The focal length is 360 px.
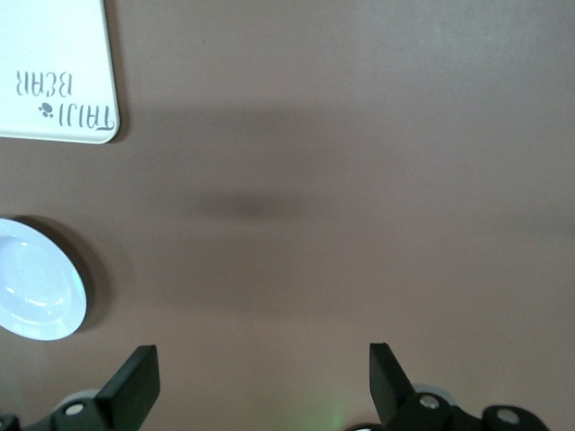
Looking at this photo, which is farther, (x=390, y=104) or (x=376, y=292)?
(x=376, y=292)

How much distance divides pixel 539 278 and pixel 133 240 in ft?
1.814

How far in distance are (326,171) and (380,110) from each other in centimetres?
9.4

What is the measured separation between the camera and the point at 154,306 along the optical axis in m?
0.571

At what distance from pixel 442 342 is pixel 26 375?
768mm

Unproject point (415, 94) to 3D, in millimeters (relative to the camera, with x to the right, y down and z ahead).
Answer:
(140, -133, 393)

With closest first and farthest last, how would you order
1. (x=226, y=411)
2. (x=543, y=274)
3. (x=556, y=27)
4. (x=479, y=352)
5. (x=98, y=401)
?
(x=98, y=401) < (x=556, y=27) < (x=543, y=274) < (x=479, y=352) < (x=226, y=411)

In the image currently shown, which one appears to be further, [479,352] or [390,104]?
[479,352]

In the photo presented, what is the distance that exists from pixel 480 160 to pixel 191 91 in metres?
0.348

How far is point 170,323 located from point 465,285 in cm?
44.5

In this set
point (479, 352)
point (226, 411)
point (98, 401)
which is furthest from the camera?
point (226, 411)

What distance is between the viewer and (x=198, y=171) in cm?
47.1

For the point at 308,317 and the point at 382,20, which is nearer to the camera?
the point at 382,20

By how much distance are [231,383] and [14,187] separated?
45.8cm

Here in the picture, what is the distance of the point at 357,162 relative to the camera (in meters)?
0.431

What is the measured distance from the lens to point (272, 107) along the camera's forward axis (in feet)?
1.394

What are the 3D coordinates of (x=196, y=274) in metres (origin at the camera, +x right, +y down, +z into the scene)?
(-0.136, 0.088, 0.533)

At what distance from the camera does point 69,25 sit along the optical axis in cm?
42.8

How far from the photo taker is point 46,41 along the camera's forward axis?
0.439 meters

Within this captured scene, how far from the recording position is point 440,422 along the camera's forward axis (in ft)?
0.312

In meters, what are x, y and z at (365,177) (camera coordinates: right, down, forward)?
(0.095, -0.046, 0.436)

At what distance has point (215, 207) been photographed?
486mm

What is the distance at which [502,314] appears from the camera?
1.545ft
